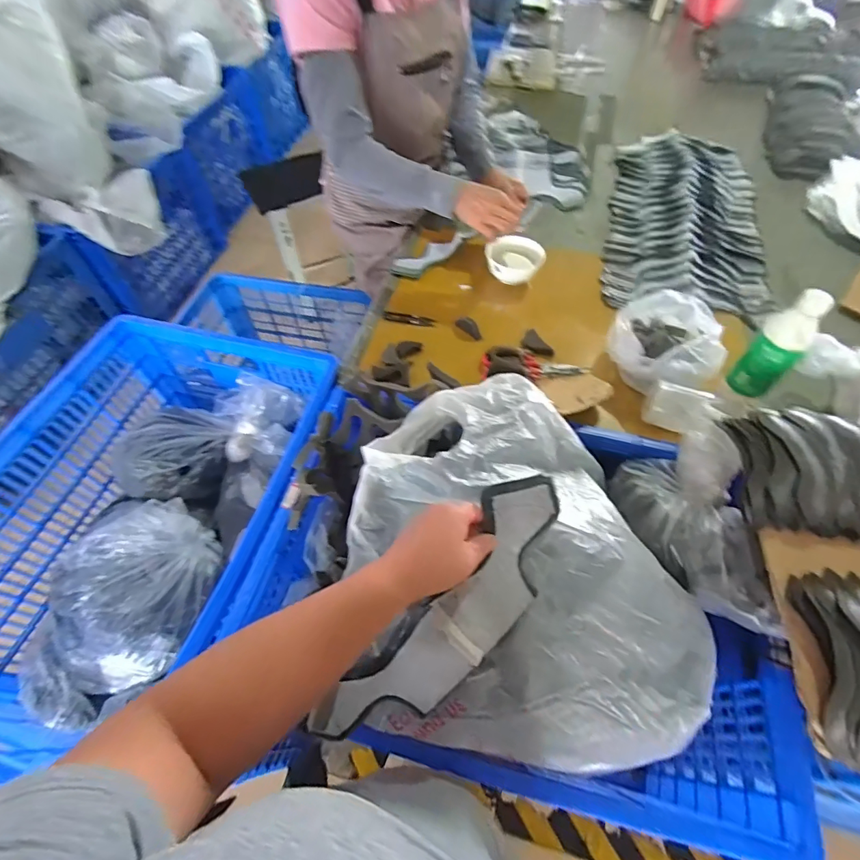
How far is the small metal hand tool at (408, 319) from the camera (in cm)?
88.6
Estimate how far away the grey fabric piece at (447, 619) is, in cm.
44.9
